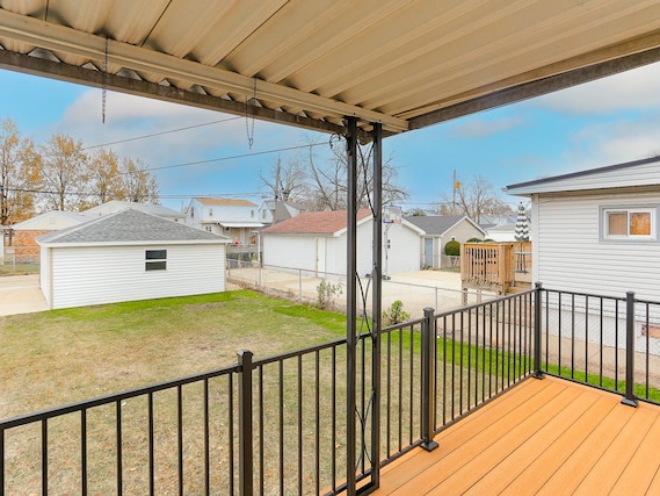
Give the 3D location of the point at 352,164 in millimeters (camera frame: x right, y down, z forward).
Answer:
(110, -418, 1843)

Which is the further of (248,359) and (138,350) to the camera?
(138,350)

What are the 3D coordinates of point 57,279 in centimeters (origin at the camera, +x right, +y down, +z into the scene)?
(-670, 77, 899)

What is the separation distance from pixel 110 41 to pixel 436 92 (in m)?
1.27

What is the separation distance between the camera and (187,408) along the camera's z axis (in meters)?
3.76

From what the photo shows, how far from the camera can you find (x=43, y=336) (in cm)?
644

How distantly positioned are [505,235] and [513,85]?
22.6 metres

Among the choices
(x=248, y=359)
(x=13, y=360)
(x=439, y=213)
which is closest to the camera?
(x=248, y=359)

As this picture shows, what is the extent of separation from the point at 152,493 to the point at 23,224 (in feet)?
54.2

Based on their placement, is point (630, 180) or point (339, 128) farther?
point (630, 180)

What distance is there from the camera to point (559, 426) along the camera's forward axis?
2314mm

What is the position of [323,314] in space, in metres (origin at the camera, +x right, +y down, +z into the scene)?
(-0.16, 1.47, 8.16)

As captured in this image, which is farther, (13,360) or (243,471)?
(13,360)

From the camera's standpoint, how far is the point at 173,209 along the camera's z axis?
823 inches

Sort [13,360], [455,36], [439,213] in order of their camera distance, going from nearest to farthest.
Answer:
1. [455,36]
2. [13,360]
3. [439,213]

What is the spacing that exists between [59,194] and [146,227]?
2331 millimetres

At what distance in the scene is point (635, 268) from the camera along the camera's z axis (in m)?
5.99

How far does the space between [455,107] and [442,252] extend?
53.2ft

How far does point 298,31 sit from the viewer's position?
1.13 metres

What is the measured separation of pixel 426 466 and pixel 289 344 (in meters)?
4.18

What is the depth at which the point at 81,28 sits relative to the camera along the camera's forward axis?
1026mm

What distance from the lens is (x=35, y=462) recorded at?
9.52ft

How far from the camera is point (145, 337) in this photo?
647 cm
